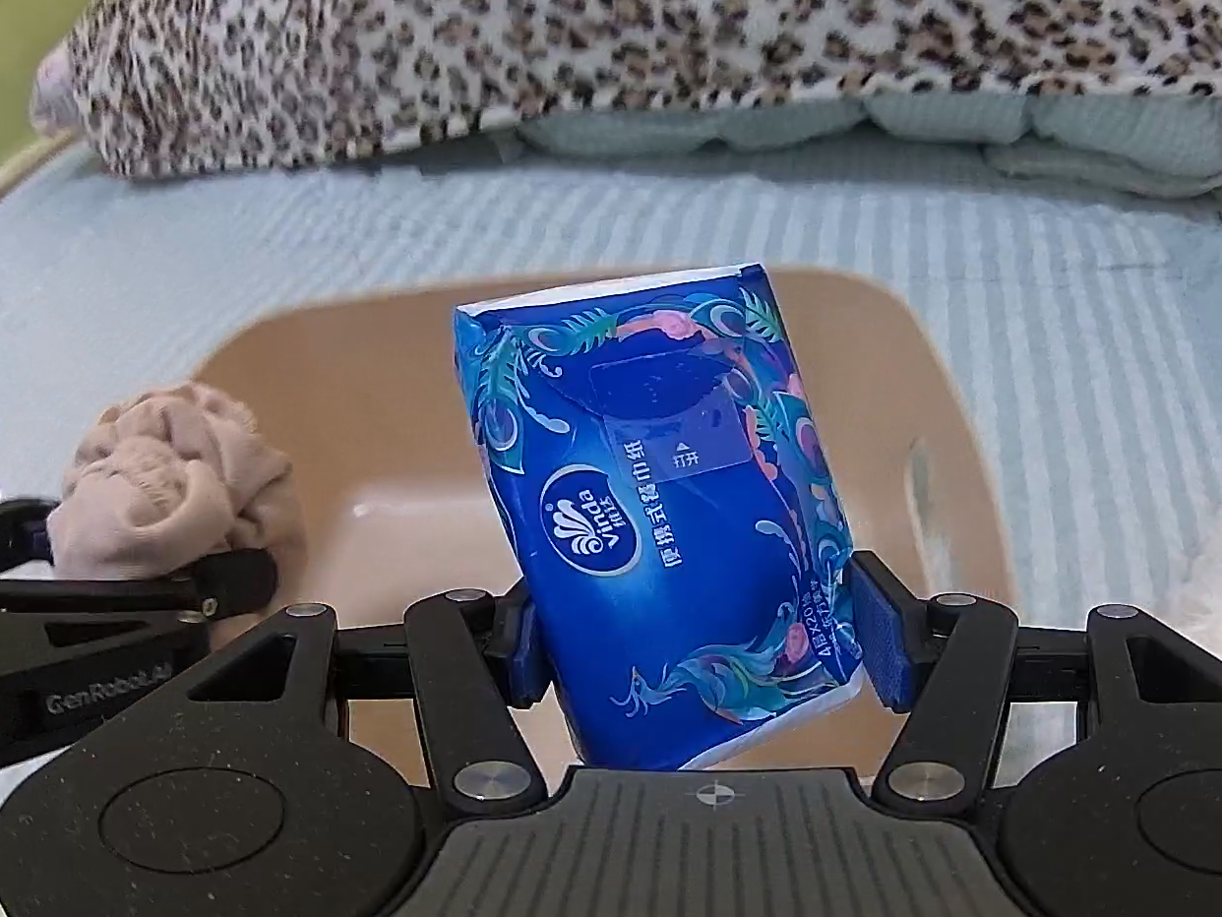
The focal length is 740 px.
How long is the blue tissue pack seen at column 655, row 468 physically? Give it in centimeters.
Estimated 8.4 centimeters.
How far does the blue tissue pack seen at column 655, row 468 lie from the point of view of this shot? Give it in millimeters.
Estimated at 121 millimeters.
